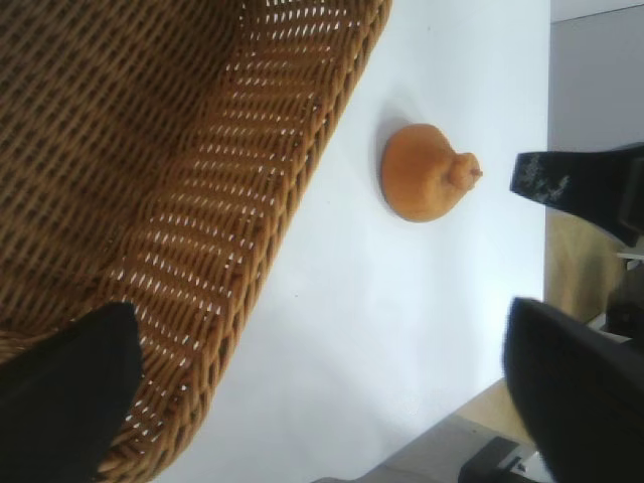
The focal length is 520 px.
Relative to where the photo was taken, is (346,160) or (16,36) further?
(346,160)

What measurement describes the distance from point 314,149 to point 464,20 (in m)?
0.330

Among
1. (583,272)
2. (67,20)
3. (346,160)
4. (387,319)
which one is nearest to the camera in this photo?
(67,20)

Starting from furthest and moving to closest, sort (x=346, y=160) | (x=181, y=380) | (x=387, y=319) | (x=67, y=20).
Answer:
1. (x=387, y=319)
2. (x=346, y=160)
3. (x=67, y=20)
4. (x=181, y=380)

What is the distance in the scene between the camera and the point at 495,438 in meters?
0.586

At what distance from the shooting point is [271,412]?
0.370m

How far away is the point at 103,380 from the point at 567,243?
3.239m

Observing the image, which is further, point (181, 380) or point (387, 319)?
point (387, 319)

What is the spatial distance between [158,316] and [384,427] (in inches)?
11.94

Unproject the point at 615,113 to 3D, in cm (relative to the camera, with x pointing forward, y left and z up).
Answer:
(103.1, -56.5, 22.5)

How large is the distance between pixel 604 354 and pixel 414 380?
42.6 centimetres

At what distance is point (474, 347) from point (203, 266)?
0.422 metres

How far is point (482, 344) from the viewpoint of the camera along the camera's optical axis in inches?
23.19

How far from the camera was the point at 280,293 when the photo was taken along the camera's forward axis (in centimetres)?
36.6

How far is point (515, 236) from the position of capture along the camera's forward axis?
62.1cm

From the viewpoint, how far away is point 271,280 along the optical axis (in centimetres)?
35.9

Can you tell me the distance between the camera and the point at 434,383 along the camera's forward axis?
1.717ft

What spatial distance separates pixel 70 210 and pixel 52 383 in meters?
0.176

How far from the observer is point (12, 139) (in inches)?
8.96

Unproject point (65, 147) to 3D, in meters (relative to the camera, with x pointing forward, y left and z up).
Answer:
(0.242, 0.121, 0.037)

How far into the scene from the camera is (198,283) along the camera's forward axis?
231mm

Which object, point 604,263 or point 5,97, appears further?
point 604,263

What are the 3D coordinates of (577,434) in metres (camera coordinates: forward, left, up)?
(0.095, -0.045, -0.038)
